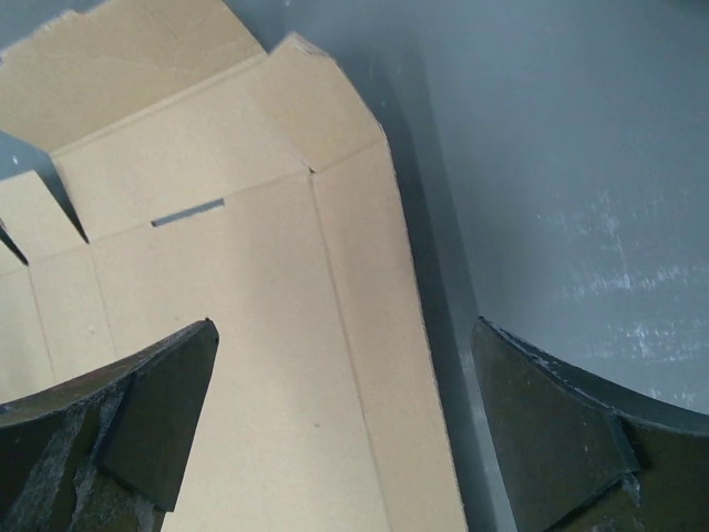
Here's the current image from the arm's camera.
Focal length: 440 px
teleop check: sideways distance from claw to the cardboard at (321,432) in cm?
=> 1.5 cm left or so.
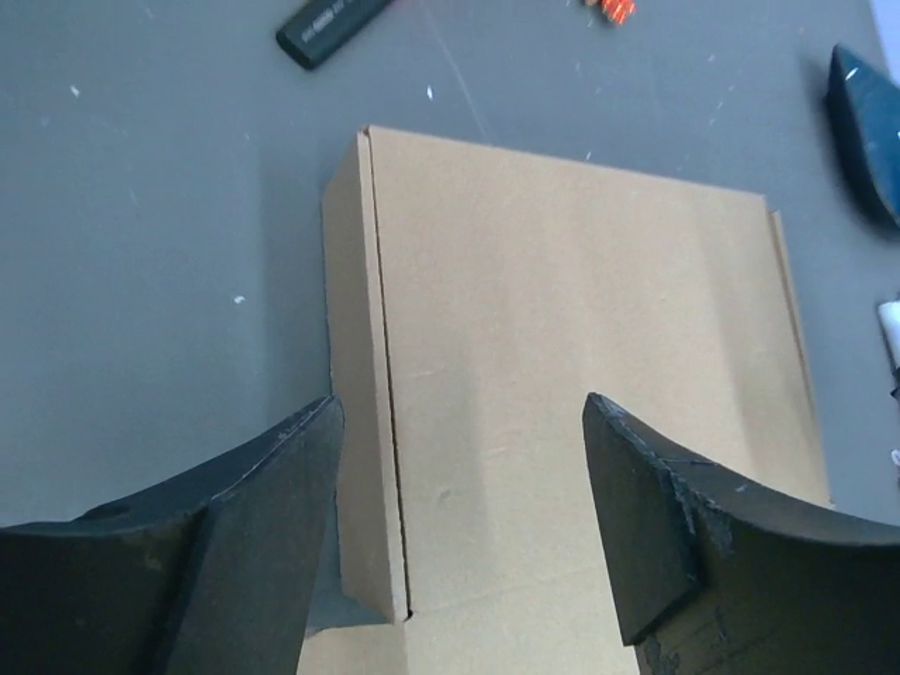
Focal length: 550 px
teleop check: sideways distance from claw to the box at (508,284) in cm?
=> 1.9 cm right or so.
